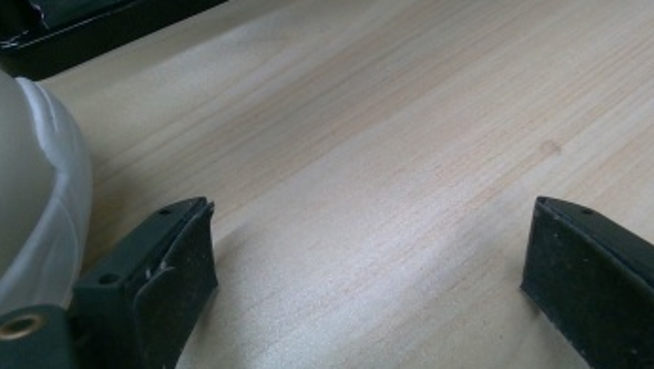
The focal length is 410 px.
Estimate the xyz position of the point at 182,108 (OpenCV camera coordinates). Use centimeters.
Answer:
(-4.6, -2.4, 13.1)

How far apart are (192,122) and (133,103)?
0.071 ft

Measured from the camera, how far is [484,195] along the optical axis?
0.375ft

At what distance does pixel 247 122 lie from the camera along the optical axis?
128 millimetres

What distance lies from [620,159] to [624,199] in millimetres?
14

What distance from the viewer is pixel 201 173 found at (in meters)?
0.119

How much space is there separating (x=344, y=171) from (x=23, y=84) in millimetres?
78

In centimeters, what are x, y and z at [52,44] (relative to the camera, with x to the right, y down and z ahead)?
(-8.8, -4.5, 13.1)

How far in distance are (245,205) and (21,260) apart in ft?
0.170

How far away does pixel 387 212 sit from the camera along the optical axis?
0.112 metres

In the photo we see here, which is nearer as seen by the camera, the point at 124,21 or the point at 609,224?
the point at 609,224

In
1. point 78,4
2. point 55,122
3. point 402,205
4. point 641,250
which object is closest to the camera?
point 641,250

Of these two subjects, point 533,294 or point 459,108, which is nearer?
point 533,294

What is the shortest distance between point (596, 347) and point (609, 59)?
0.112 meters

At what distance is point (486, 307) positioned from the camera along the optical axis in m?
0.099

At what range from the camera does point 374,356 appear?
9.4 cm

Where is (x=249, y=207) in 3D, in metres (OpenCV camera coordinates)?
(-0.021, 0.006, 0.114)

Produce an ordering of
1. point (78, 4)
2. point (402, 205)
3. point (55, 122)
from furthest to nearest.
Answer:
point (78, 4), point (402, 205), point (55, 122)

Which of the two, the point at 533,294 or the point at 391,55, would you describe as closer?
the point at 533,294

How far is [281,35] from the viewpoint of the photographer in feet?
0.485

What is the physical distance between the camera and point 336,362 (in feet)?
0.307

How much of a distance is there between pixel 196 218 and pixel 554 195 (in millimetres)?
95

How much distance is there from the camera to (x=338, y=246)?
108mm
